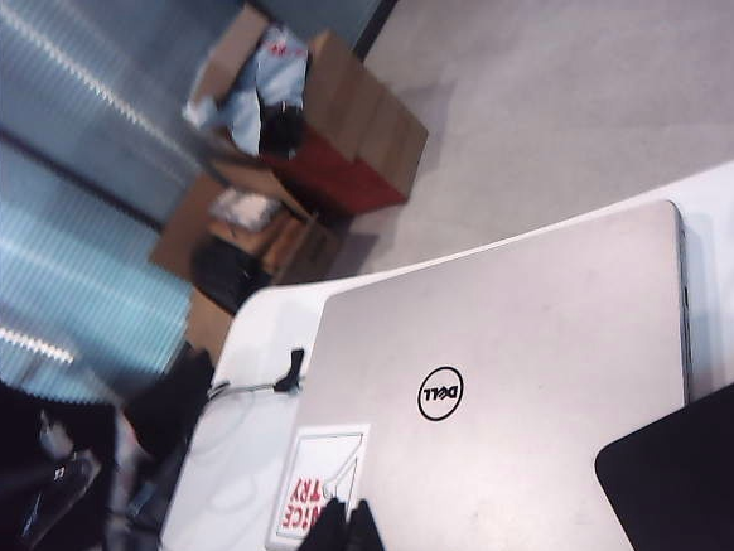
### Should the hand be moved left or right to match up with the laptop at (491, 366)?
right

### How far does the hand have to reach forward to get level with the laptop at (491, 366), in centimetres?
24.4

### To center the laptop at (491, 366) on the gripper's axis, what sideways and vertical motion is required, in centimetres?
right: 6.2, down: 15.7

